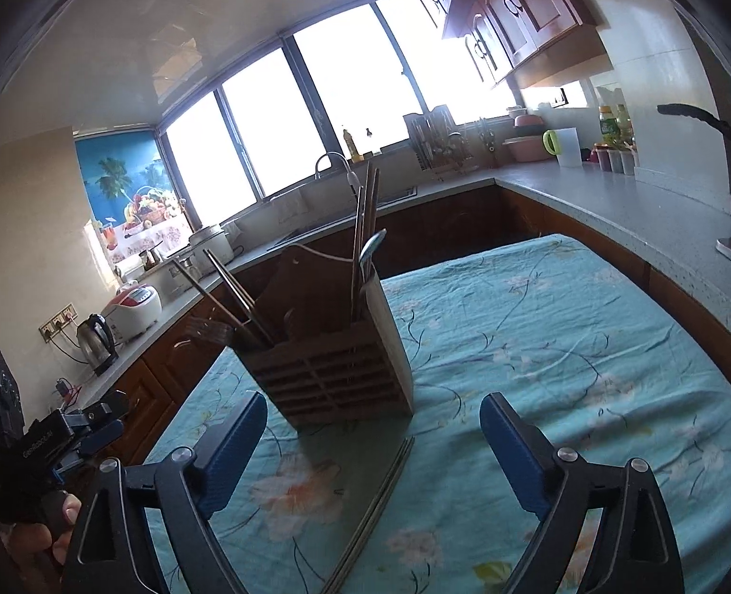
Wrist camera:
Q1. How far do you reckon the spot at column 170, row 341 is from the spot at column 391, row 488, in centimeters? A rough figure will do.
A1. Close to 119 centimeters.

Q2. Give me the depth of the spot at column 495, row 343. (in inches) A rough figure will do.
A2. Looks like 12 inches.

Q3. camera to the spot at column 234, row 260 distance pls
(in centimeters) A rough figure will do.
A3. Roughly 177 centimeters.

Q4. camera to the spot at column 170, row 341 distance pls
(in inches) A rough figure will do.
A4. Estimated at 41 inches.

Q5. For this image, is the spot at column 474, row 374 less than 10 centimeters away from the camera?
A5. No

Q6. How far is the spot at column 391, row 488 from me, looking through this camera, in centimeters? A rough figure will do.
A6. 20 centimeters.

